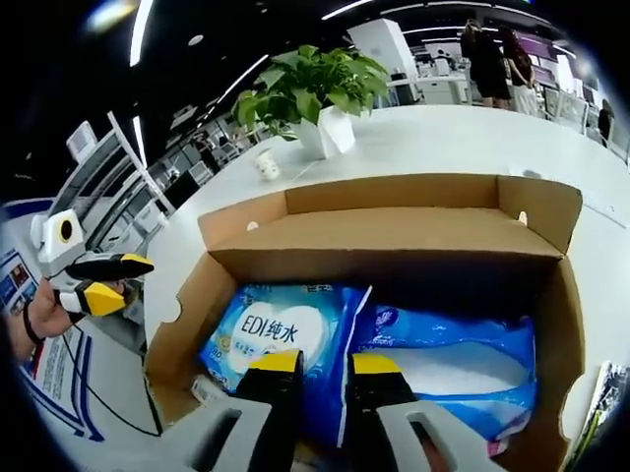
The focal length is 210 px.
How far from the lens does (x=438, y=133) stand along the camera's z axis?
0.407 meters

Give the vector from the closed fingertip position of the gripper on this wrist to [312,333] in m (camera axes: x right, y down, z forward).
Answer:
(-0.019, 0.000, 0.008)

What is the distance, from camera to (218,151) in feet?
14.123

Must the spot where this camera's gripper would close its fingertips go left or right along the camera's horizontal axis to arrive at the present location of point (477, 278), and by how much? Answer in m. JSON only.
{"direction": "right", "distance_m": 0.083}

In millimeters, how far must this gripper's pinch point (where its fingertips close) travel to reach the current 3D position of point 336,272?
46

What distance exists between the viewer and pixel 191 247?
1.658 ft

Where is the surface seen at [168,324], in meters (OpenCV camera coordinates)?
(-0.153, 0.069, 0.155)

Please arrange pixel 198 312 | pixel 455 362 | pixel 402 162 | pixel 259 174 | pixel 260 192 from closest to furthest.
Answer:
pixel 455 362
pixel 198 312
pixel 402 162
pixel 260 192
pixel 259 174

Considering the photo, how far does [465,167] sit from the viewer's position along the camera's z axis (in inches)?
10.93

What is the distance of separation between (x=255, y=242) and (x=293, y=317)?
0.266 ft

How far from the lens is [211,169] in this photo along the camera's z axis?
432.5 centimetres

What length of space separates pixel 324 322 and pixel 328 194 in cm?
19.6

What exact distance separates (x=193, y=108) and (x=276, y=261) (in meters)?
6.346

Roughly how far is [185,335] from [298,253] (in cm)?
14.9

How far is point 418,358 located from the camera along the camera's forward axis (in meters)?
0.139

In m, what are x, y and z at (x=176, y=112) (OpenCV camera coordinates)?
(-3.851, -3.700, 3.462)

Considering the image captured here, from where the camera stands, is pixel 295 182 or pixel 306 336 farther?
pixel 295 182

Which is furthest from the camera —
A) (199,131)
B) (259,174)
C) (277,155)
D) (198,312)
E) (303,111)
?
(199,131)

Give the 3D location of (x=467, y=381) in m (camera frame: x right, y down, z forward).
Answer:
(0.108, 0.096, 0.107)

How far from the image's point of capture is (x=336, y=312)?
13.9 centimetres

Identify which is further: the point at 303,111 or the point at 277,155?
the point at 277,155

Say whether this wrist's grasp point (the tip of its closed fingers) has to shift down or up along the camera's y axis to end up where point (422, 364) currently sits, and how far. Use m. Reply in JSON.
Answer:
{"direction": "down", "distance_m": 0.032}

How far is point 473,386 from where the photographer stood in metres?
0.101

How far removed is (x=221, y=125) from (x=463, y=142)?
243.86 inches

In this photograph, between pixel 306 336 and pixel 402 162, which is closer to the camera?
pixel 306 336

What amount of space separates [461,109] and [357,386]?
88.7 centimetres

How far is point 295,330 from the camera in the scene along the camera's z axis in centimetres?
14.4
